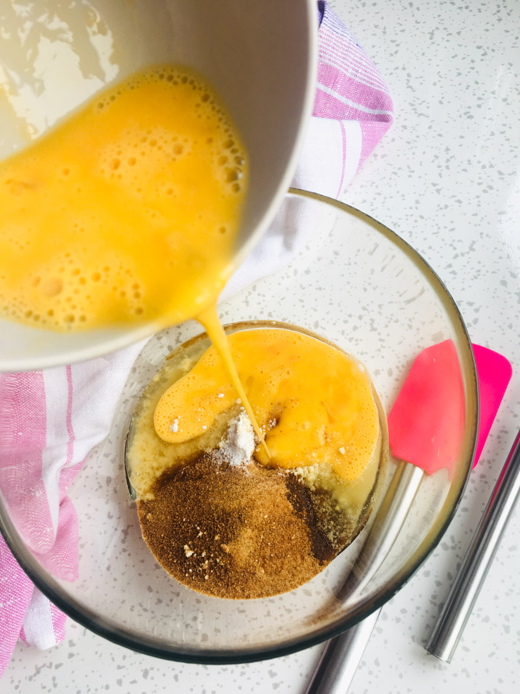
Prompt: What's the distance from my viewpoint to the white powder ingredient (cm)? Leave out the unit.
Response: 37.5

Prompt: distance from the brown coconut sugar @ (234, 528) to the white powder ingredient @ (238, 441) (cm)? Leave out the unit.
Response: 4.5

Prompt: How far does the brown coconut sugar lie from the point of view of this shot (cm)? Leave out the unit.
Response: 35.8

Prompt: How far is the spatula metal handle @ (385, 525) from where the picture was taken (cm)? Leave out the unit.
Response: 36.9

